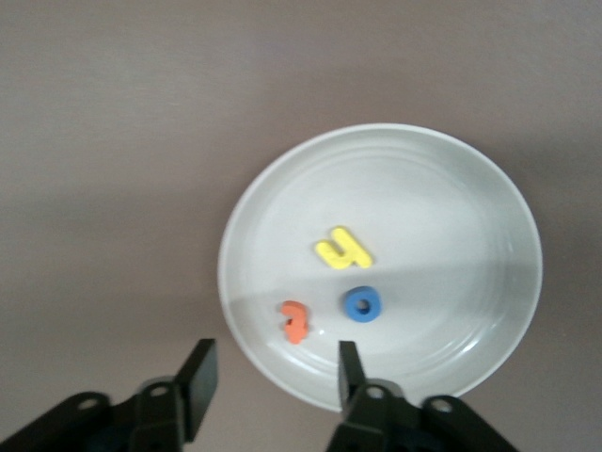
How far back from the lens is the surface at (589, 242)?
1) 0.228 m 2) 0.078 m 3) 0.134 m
1

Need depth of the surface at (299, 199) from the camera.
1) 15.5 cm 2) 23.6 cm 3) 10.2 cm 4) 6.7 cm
2

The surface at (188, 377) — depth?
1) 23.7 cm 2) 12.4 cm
2

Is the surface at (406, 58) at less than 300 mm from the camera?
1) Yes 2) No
1

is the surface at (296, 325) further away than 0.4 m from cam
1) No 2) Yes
1

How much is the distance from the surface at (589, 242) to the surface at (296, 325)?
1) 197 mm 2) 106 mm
1

